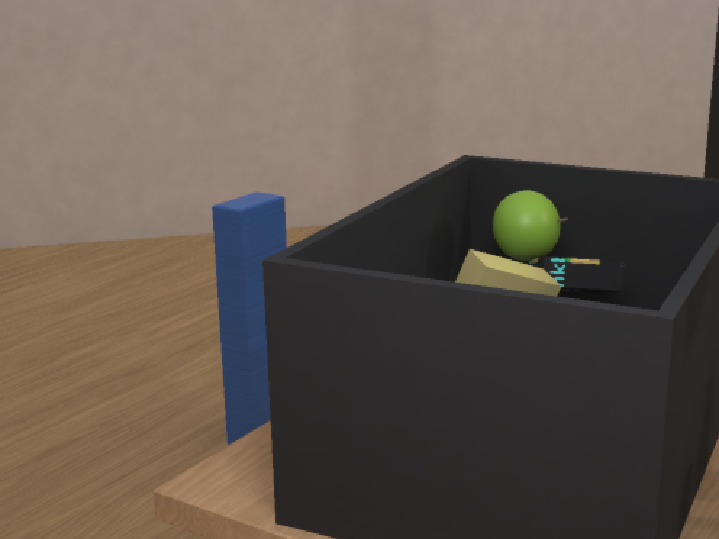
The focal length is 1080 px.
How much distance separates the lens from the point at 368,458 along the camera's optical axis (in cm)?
80.6

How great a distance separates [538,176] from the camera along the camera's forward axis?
42.98 inches

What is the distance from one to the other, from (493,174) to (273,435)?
1.345 ft

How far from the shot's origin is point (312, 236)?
0.854m

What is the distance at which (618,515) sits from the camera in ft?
2.375

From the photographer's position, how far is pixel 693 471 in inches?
33.56

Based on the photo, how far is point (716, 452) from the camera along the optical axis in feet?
3.134

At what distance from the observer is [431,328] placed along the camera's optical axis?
0.749m

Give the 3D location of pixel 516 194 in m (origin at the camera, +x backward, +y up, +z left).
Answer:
(-1.031, 0.072, -0.151)

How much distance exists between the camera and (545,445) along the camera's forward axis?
73.4cm

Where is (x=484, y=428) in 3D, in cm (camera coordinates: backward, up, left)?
(-75.2, -11.1, -8.8)
